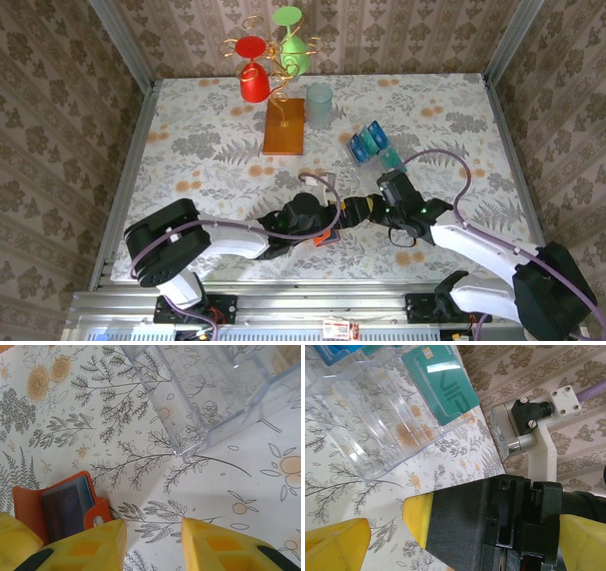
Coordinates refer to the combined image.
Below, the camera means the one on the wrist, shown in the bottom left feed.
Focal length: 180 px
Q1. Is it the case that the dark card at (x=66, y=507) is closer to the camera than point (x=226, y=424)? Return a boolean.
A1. false

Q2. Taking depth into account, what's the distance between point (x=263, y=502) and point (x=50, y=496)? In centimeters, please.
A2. about 19 cm

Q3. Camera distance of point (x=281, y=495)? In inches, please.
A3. about 5 in

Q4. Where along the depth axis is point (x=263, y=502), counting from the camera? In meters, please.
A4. about 0.12 m

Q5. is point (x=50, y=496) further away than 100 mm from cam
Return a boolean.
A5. true

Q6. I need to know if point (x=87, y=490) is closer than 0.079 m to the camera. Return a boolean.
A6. false

